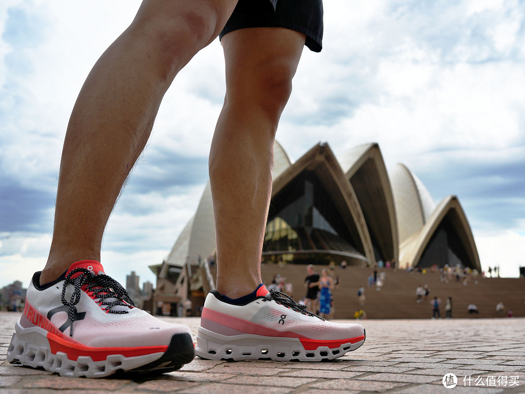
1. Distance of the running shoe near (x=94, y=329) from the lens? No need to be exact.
1042 millimetres
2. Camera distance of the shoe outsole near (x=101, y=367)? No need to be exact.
1009 millimetres
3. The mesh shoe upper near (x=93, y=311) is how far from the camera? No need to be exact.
1076 millimetres
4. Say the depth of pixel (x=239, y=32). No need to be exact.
1541 millimetres
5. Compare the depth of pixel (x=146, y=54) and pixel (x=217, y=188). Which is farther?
Pixel (x=217, y=188)
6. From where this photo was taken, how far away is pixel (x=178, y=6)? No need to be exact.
1170 millimetres
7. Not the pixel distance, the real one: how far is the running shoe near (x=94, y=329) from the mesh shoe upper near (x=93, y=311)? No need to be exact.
42 millimetres
